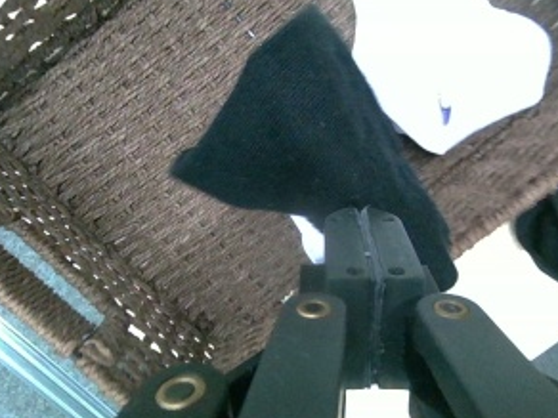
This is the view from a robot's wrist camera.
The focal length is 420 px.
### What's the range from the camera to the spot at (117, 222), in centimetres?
32.6

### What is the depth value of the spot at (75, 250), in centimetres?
29.1

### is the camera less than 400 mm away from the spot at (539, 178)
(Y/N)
Y

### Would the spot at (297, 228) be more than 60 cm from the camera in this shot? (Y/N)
N

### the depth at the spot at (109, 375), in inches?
9.1

